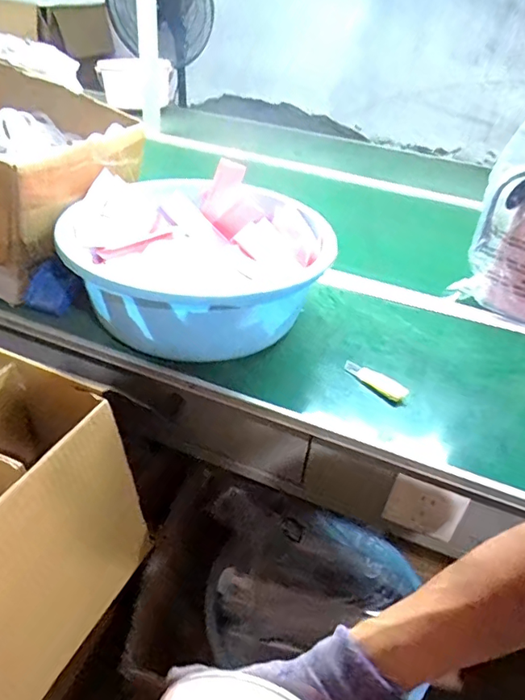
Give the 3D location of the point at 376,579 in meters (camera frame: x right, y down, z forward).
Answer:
(0.178, 0.358, 0.813)

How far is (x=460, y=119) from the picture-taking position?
203.1 centimetres

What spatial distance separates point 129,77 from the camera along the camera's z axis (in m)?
1.410

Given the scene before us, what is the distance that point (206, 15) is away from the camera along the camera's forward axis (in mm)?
1954

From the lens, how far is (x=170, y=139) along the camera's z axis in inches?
57.31

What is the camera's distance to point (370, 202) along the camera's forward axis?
111.2cm

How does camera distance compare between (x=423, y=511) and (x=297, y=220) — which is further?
(x=297, y=220)

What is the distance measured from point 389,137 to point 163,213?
1.760m

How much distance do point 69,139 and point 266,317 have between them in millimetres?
500

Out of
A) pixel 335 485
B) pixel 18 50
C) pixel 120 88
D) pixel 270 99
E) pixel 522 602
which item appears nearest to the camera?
pixel 522 602

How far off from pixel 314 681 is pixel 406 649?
70 millimetres

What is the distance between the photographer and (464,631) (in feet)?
1.236

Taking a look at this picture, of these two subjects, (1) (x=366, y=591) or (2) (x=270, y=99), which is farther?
(2) (x=270, y=99)

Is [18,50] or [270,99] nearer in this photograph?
[18,50]

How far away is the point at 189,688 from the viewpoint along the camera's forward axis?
1.181 ft

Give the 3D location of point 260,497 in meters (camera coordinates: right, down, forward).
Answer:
(-0.003, 0.241, 0.848)

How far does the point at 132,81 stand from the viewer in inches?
55.58

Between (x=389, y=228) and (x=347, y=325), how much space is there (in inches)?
18.73

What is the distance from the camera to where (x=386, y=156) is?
150.2cm

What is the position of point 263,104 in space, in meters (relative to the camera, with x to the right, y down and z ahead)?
(0.004, -1.143, 2.420)

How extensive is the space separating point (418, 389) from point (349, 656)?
1.208 ft

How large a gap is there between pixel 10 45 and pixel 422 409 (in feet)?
3.015

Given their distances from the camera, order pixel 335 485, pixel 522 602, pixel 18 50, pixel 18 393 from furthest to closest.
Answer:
pixel 18 50
pixel 335 485
pixel 18 393
pixel 522 602
